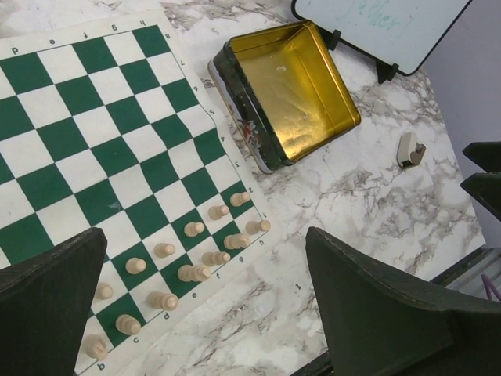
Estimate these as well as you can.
Operator: Would moving the gripper 10 centimeters in its pointing direction leave it still before the board at <57, 131>?
Robot: Yep.
Operator: State the distance between the gripper fingertips and the gold tin at <272, 68>. Give it in cm.
Robot: 40.9 centimeters.
Operator: State the lateral offset of the board at <57, 131> with respect to the gripper tips. Give it in cm.
Robot: Left: 15.3 centimeters.
